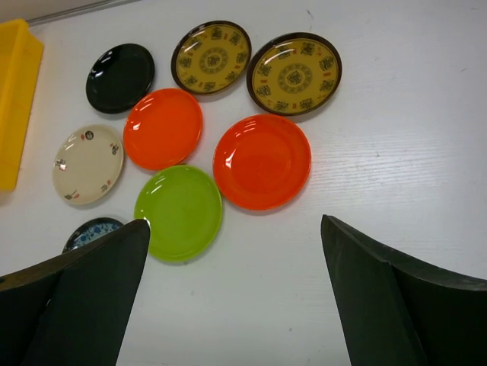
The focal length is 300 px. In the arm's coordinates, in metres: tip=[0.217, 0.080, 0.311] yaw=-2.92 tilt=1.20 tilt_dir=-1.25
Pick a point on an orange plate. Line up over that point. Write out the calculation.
Orange plate: at (262, 155)
Going straight down, the gripper lands at: (297, 261)
Offset right in the picture ≈ -0.041 m
Offset up in the picture ≈ 0.157 m
Picture right, in the arm's axes = (cos(yaw), sin(yaw)) = (cos(-2.92), sin(-2.92)) = (-0.976, -0.220)
Picture up, in the arm's axes = (-sin(yaw), cos(yaw)) = (0.220, -0.976)
Move = offset right × picture right + offset up × picture up = -0.041 × (-0.976, -0.220) + 0.157 × (0.220, -0.976) = (0.075, -0.144) m
Target = tip + move = (0.217, 0.080) + (0.075, -0.144) = (0.292, -0.064) m
Length of the move = √(0.075² + (-0.144)²) = 0.162 m
Lined up to begin with (within 0.02 m)? 0.162 ≥ 0.02, so no
